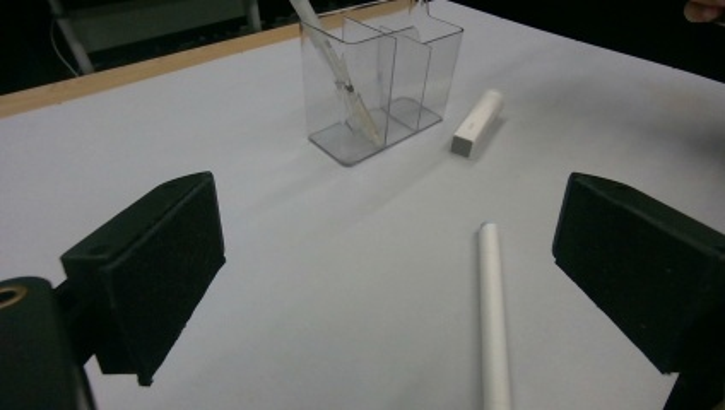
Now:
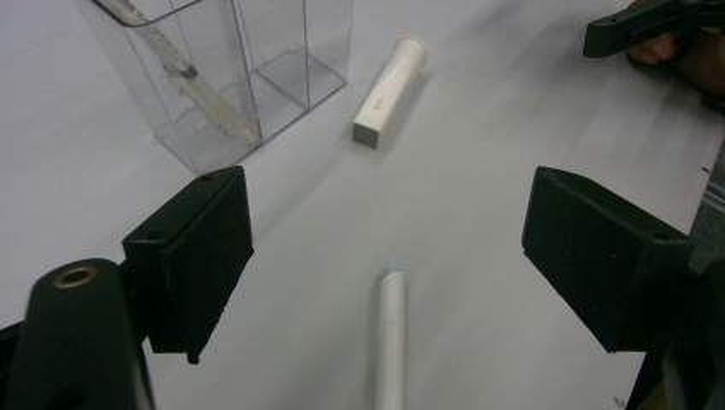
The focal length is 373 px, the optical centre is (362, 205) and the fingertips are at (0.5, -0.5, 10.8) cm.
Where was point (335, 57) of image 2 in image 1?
[438, 101]
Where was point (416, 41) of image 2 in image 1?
[496, 92]
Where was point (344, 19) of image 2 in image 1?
[449, 73]
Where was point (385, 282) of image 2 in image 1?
[483, 229]
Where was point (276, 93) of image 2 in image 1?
[393, 121]
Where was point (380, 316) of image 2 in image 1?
[480, 251]
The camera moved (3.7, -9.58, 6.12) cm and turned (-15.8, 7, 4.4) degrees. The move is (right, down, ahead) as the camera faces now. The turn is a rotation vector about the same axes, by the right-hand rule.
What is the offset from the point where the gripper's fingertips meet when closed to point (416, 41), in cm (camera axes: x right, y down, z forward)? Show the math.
In image 1: (496, 92)
Lens distortion: small
Corrected for the turn = (496, 92) rotated by (15.8, -7, -4.4) degrees = (447, -37)
Disparity in y = -37 - 41 = -78 px
Pixels from centre = -37 - 205 = -242 px
Depth = (focal length * move down - pixels from centre * move ahead) / disparity = (373 * (-9.58) - (-242) * 6.12) / (-78) = (-3573.34 - (-1481.04)) / (-78) = -2092.3 / (-78) = 26.8 cm
Right of the camera = (x - centre x) * depth / focal length = (416 - 362) * 26.8 / 373 = 3.9 cm
Down from the camera = (y - centre y) * depth / focal length = (41 - 205) * 26.8 / 373 = -11.8 cm
Offset = (right, down, depth) - fingertips = (3.9, -11.8, 26.8) - (0.5, -0.5, 10.8) = (3.4, -11.3, 16.0) cm
Would closing now pinch that exact spot? no
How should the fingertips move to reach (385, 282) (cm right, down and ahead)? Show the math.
In image 1: (483, 229)
Lens distortion: small
Corrected for the turn = (483, 229) rotated by (15.8, -7, -4.4) degrees = (434, 118)
Disparity in y = 118 - 282 = -164 px
Pixels from centre = 118 - 205 = -87 px
Depth = (focal length * move down - pixels from centre * move ahead) / disparity = (373 * (-9.58) - (-87) * 6.12) / (-164) = (-3573.34 - (-532.44)) / (-164) = -3040.9 / (-164) = 18.5 cm
Right of the camera = (x - centre x) * depth / focal length = (385 - 362) * 18.5 / 373 = 1.1 cm
Down from the camera = (y - centre y) * depth / focal length = (282 - 205) * 18.5 / 373 = 3.8 cm
Offset = (right, down, depth) - fingertips = (1.1, 3.8, 18.5) - (0.5, -0.5, 10.8) = (0.6, 4.3, 7.7) cm
Would closing now pinch that exact spot? no
